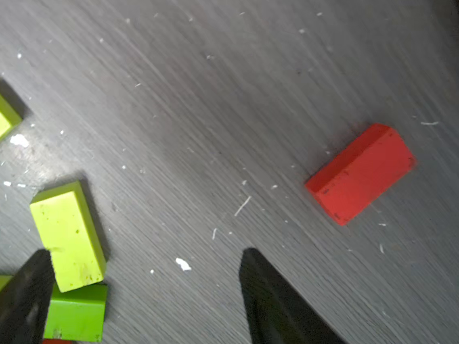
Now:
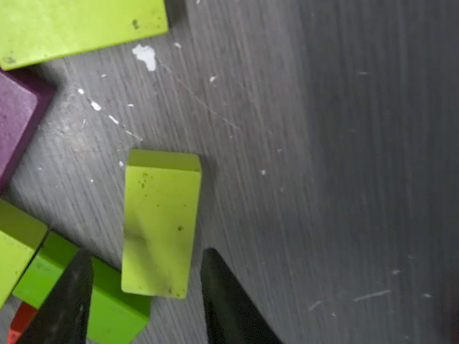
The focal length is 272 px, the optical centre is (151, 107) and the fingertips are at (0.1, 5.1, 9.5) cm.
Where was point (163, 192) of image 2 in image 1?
[57, 212]
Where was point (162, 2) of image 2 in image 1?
[7, 111]
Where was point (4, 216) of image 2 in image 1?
out of view
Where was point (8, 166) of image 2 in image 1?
out of view
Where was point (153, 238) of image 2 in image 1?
[64, 245]
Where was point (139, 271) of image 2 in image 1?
[65, 273]
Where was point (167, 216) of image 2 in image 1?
[67, 226]
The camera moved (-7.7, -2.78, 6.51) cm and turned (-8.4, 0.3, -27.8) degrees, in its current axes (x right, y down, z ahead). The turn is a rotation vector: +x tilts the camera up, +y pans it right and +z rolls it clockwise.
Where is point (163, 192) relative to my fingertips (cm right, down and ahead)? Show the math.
In image 1: (57, 212)
Lens distortion: small
Corrected for the turn = (57, 212) rotated by (8.4, -0.3, 27.8) degrees = (31, 116)
Disparity in x = 31 - 163 = -132 px
Pixels from centre = 31 - 151 = -120 px
Depth = (focal length × move right - pixels from centre × move ahead) / disparity = (272 × (-7.7) - (-120) × 6.51) / (-132) = (-2094.4 - (-781.2)) / (-132) = -1313.2 / (-132) = 9.9 cm
Right of the camera ≈ 0.4 cm
Down from the camera ≈ 2.9 cm
Offset = (right, down, depth) - fingertips = (0.4, 2.9, 9.9) - (0.1, 5.1, 9.5) = (0.3, -2.2, 0.4) cm
Between the fingers? maybe
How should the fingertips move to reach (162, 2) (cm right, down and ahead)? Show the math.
In image 1: (7, 111)
Lens distortion: small
Corrected for the turn = (7, 111) rotated by (8.4, -0.3, 27.8) degrees = (26, 2)
Disparity in x = 26 - 162 = -136 px
Pixels from centre = 26 - 151 = -125 px
Depth = (focal length × move right - pixels from centre × move ahead) / disparity = (272 × (-7.7) - (-125) × 6.51) / (-136) = (-2094.4 - (-813.75)) / (-136) = -1280.65 / (-136) = 9.4 cm
Right of the camera ≈ 0.4 cm
Down from the camera ≈ -3.4 cm
Offset = (right, down, depth) - fingertips = (0.4, -3.4, 9.4) - (0.1, 5.1, 9.5) = (0.3, -8.5, -0.1) cm
Between the fingers? no
